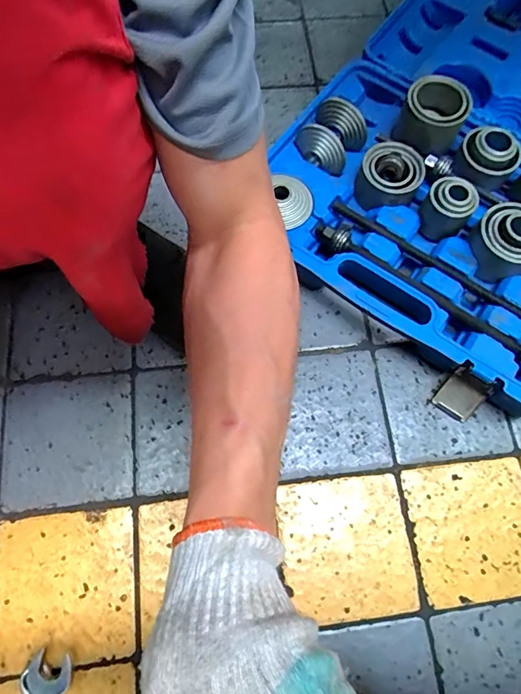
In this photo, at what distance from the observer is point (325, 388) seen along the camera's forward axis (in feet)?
1.813

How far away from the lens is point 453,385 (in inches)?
21.24

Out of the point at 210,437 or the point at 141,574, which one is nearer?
the point at 210,437

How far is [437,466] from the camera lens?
0.517 m

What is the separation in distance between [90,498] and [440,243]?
555 millimetres

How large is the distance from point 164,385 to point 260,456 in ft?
1.041

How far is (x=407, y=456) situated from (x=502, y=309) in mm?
228

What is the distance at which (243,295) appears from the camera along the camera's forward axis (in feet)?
0.964

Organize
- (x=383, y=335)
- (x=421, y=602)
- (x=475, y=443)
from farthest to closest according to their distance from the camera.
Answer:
(x=383, y=335)
(x=475, y=443)
(x=421, y=602)

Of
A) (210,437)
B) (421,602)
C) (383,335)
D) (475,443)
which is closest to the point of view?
(210,437)

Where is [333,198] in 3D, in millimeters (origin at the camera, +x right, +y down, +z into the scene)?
(102, -208, 606)

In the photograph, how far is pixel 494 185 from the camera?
0.580 m

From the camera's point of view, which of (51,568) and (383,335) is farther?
(383,335)

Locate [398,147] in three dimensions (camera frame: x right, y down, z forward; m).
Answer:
(0.192, -0.276, 0.600)

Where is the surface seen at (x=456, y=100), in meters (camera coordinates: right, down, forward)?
(0.265, -0.333, 0.584)

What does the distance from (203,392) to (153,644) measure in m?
0.136

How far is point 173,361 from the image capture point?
1.827 ft

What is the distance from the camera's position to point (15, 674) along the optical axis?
435 millimetres

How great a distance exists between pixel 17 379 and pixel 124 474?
0.605 ft

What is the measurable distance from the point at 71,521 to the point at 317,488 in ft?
0.938

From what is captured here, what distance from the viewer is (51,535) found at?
1.584 ft

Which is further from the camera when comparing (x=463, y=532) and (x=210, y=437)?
(x=463, y=532)

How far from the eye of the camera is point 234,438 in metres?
0.252
